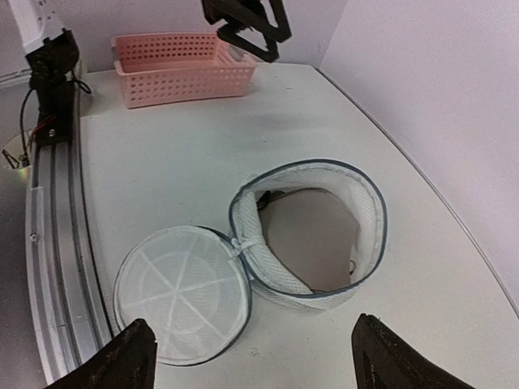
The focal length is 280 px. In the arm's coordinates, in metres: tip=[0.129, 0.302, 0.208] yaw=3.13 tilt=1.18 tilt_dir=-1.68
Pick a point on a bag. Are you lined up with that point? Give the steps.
Bag: pixel (275, 267)
Spot straight below the gripper: (210, 373)
Offset right in the image: about 0.053 m
Offset up in the image: about 0.100 m
Image right, in the arm's axes = (cos(yaw), sin(yaw)) = (cos(3.13), sin(3.13)) = (-1.000, 0.012)
Image up, in the arm's axes = (-sin(yaw), cos(yaw)) = (-0.012, -1.000)
Move = offset right * image right + offset up * image up = 0.053 * (-1.000, 0.012) + 0.100 * (-0.012, -1.000) = (-0.054, -0.099) m
New position = tip + move = (0.129, 0.302) + (-0.054, -0.099) = (0.075, 0.203) m
Length of the move = sqrt((-0.054)^2 + (-0.099)^2) = 0.113 m
Lined up (within 0.02 m)? 0.113 >= 0.02, so no
